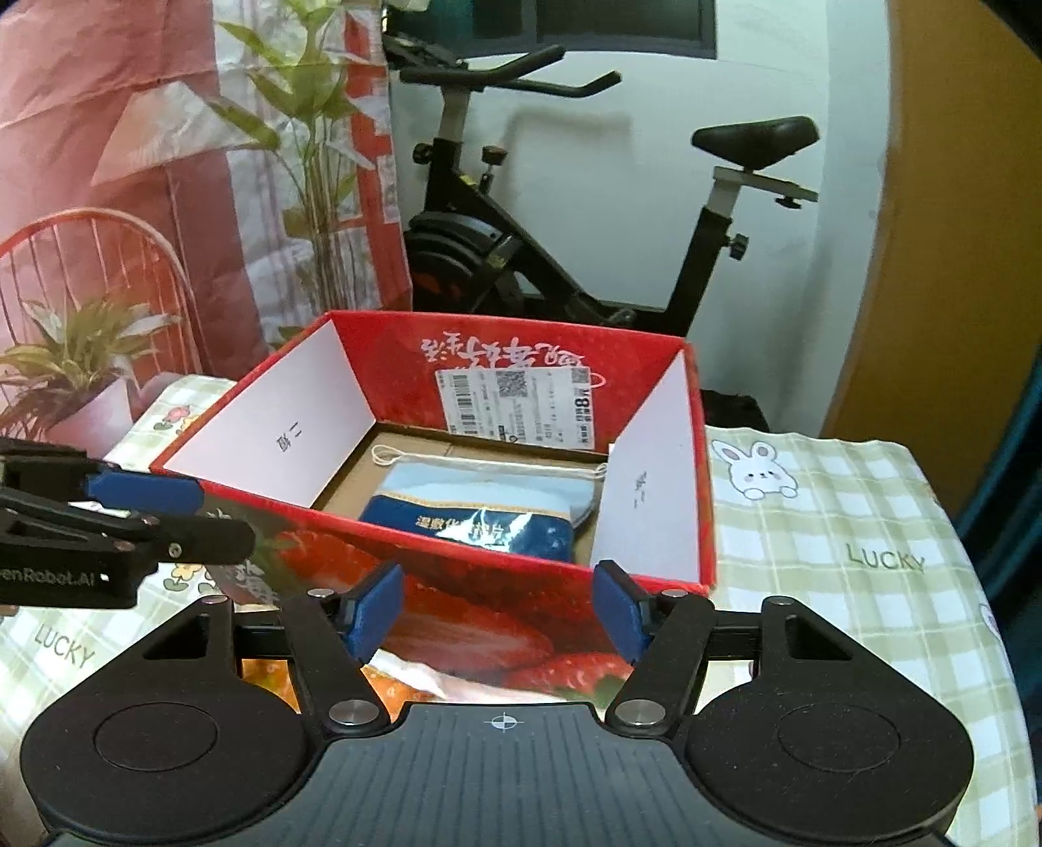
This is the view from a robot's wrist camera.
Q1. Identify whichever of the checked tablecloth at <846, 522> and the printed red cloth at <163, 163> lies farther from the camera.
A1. the printed red cloth

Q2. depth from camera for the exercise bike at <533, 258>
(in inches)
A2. 38.8 inches

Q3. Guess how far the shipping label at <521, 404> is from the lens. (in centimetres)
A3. 40.0 centimetres

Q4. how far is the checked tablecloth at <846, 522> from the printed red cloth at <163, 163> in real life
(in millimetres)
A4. 889 millimetres

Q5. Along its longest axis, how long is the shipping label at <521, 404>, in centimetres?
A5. 13.1 centimetres

